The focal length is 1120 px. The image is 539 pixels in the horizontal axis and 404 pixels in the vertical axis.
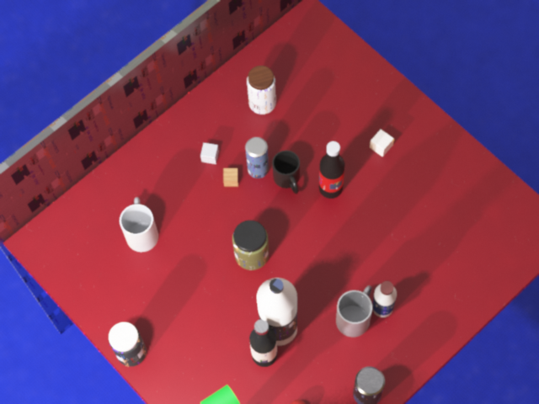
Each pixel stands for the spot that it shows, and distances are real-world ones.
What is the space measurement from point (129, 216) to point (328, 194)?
493mm

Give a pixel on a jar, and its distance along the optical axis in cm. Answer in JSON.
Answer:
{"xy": [261, 89], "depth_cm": 277.4}

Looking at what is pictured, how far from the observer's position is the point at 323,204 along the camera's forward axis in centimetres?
278.9

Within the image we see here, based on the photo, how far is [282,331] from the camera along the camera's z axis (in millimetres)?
2545

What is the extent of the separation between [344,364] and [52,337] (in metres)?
1.21

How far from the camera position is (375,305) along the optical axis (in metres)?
2.63

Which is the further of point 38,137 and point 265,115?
point 265,115

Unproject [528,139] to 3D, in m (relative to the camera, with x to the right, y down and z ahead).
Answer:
(0.857, -0.208, 3.710)

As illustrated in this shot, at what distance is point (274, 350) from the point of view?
2556 mm

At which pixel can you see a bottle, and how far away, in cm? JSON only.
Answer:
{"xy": [263, 344], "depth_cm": 248.6}

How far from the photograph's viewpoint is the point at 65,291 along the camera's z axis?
8.916 ft

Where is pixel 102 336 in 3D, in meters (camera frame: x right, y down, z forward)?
(-0.398, 0.320, 2.671)

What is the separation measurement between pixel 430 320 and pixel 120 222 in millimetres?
772

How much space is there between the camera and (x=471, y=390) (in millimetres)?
3385

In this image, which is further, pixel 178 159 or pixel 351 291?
pixel 178 159

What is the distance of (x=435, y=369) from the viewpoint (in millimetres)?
2617

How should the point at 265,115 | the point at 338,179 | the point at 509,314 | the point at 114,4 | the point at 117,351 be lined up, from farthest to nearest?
1. the point at 114,4
2. the point at 509,314
3. the point at 265,115
4. the point at 338,179
5. the point at 117,351

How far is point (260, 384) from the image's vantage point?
2.62 m

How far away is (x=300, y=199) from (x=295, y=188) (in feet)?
0.20
